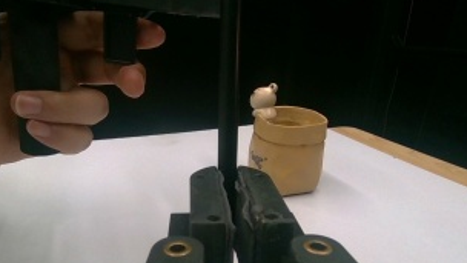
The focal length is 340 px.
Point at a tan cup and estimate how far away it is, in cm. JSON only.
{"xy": [288, 149], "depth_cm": 32.4}
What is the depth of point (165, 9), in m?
0.161
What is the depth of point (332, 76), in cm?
127.1
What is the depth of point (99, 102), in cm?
19.8
